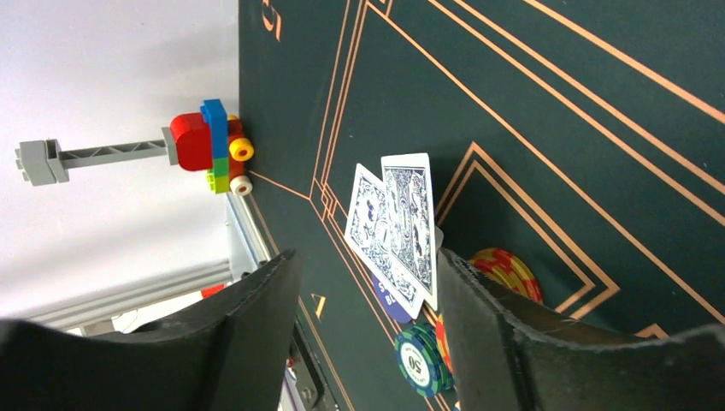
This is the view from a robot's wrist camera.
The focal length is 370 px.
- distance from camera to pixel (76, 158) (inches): 14.8
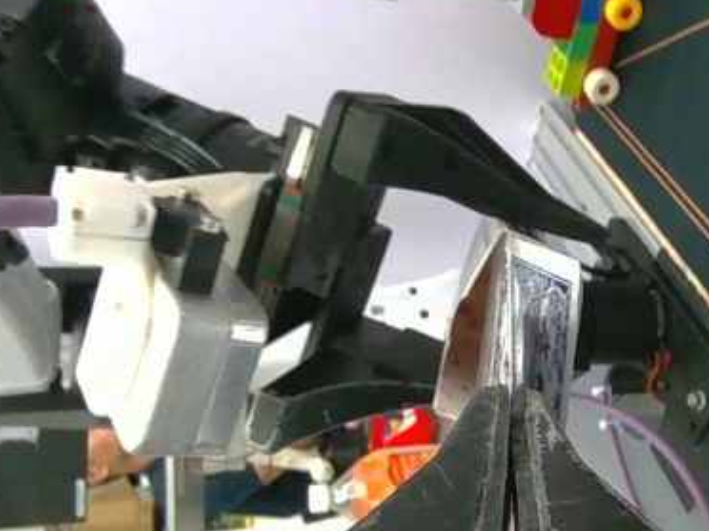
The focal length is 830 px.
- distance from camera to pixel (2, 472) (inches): 54.0
